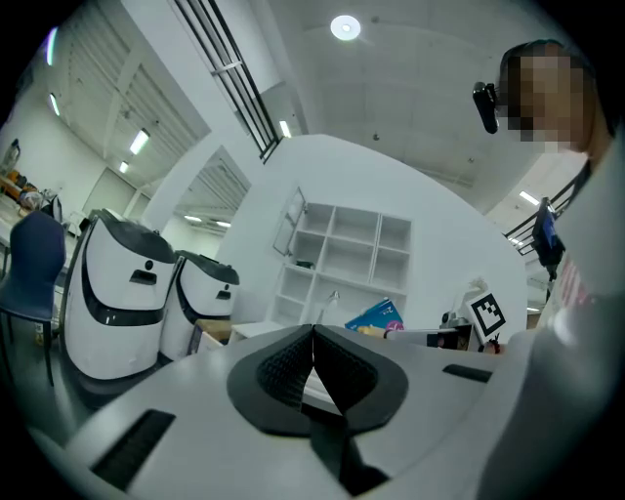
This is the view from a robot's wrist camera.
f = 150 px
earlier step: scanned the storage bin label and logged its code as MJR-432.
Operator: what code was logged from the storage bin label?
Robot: the logged code was MJR-432.
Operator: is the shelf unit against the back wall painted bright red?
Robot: no, the shelf unit is white.
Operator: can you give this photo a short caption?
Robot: gripper view of a bright white room with empty shelves
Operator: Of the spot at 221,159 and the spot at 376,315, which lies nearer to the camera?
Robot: The spot at 376,315.
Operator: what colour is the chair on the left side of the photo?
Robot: the chair is dark blue.
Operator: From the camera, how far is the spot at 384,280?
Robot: 117 cm.
